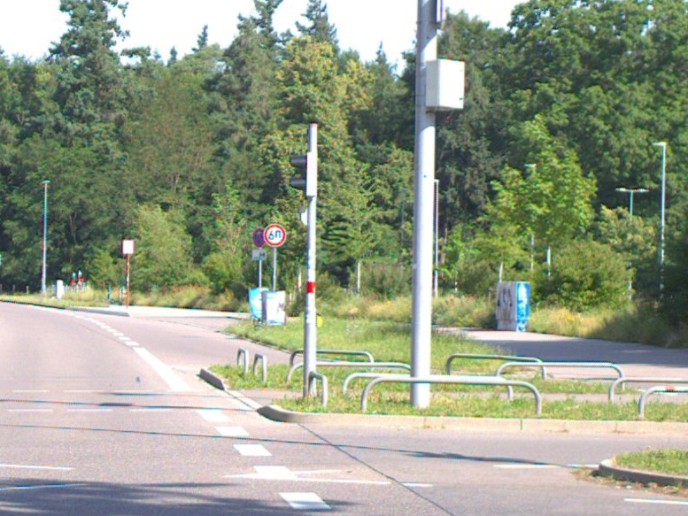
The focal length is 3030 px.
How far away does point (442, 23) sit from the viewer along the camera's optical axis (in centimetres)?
3331

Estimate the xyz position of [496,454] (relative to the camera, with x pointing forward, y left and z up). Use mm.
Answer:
(26875, -1342, -1724)

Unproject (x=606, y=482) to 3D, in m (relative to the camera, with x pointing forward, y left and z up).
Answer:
(23.36, -2.01, -1.71)

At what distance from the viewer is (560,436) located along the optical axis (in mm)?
30117

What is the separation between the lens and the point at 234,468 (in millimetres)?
24081

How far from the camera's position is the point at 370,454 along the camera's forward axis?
26.0m

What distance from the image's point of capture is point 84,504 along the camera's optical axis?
66.4ft

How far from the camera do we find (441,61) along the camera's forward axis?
33.1 m

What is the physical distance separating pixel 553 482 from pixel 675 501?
5.36 ft

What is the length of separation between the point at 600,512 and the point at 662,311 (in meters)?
53.2

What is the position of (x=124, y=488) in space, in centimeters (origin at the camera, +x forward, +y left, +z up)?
(2151, 156, -163)

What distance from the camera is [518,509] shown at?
20.6 m

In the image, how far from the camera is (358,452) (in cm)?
2639

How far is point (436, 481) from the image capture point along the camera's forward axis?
74.7ft
